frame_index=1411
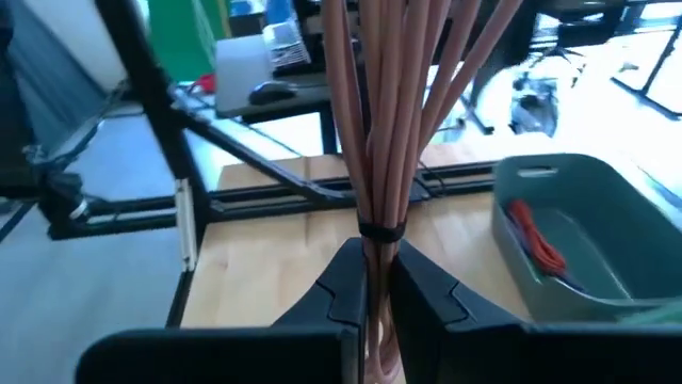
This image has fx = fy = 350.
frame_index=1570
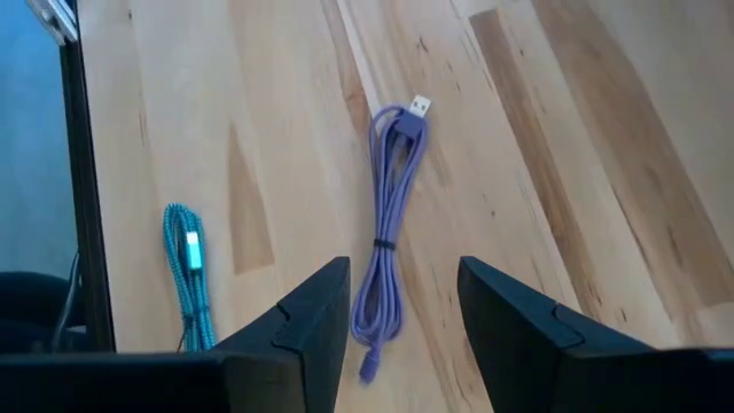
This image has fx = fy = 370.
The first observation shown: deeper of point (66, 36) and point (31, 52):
point (66, 36)
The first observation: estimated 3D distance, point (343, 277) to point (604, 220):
63.2 cm
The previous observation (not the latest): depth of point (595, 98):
279.4 cm
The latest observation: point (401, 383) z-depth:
23.5 cm
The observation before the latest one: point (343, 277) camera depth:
7.7 cm
